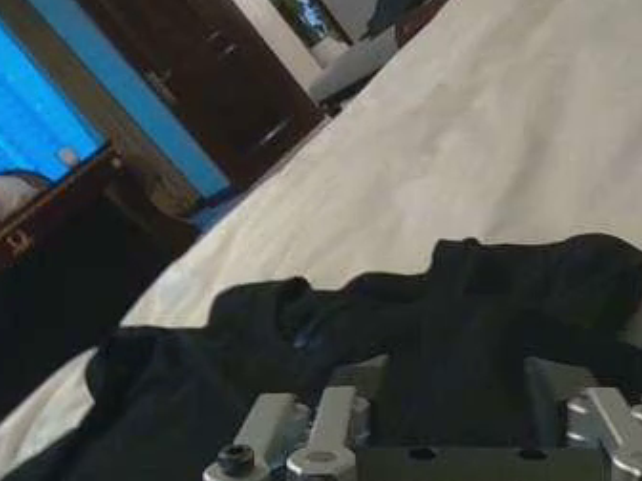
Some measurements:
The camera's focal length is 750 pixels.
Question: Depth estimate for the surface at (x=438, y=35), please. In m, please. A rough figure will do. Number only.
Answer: 1.05

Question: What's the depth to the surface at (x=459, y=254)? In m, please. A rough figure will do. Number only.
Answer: 0.40

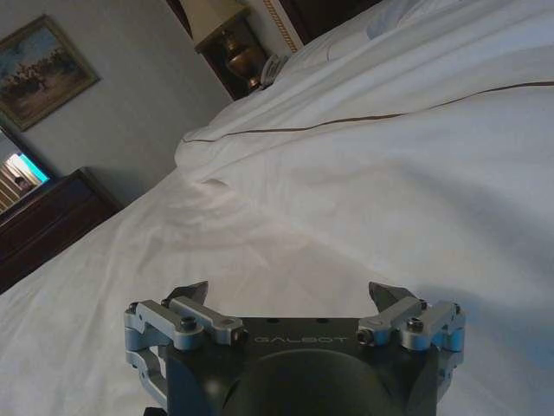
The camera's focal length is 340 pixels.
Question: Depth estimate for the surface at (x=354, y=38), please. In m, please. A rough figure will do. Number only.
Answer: 1.14

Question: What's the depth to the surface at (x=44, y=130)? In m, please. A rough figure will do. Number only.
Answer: 2.88

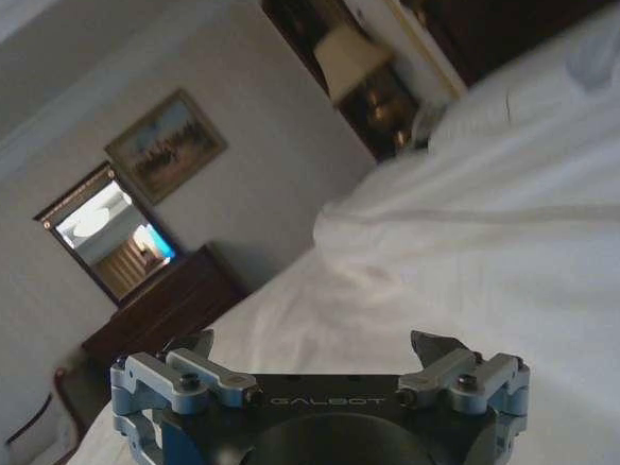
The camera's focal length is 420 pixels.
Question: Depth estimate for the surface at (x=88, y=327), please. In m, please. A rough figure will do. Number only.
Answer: 3.26

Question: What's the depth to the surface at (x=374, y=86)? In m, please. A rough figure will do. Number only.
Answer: 2.29

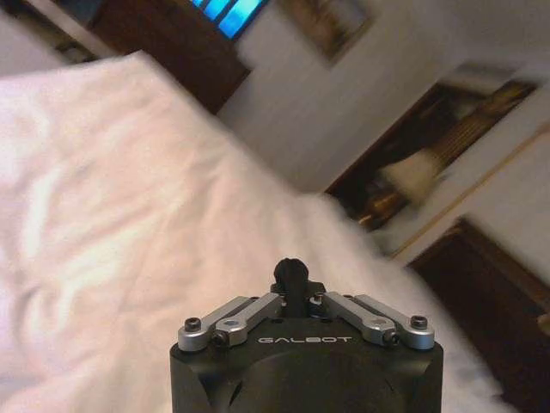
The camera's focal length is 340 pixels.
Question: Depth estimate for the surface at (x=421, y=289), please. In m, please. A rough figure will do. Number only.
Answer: 2.12

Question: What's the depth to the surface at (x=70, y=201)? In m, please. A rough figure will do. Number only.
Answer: 0.54

